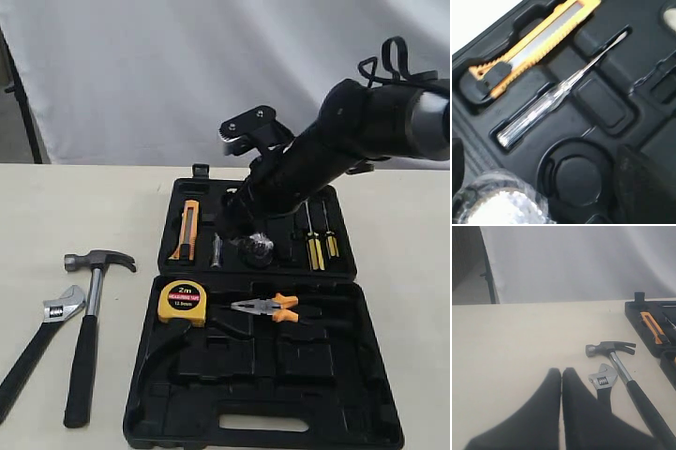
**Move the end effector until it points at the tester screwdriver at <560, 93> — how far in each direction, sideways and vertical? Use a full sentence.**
The in-plane displacement between the gripper axis and the tester screwdriver at <560, 93> amounts to 22 mm right and 2 mm up.

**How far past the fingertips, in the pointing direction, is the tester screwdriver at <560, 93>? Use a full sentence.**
Measured along the approach axis, the fingertips are short of the tester screwdriver at <560, 93> by 98 mm.

